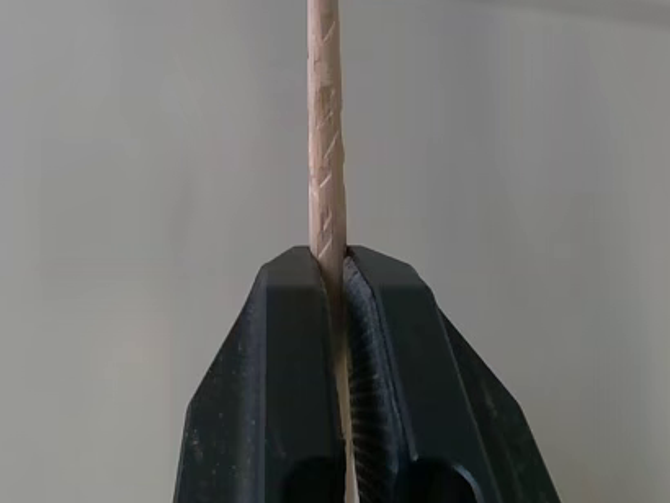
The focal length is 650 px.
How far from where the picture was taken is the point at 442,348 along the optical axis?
7.2 centimetres

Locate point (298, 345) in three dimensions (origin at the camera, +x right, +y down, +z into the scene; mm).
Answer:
(-4, 10, 69)

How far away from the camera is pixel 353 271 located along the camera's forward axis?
0.284 feet

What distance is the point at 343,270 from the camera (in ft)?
0.30

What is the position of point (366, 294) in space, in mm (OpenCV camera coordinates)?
(4, 5, 79)

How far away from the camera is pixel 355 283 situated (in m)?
0.09

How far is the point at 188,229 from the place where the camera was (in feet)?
0.44

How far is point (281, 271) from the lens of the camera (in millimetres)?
82

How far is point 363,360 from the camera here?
0.08 meters

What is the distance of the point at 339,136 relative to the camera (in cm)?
9.6

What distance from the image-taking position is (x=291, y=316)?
0.07 meters
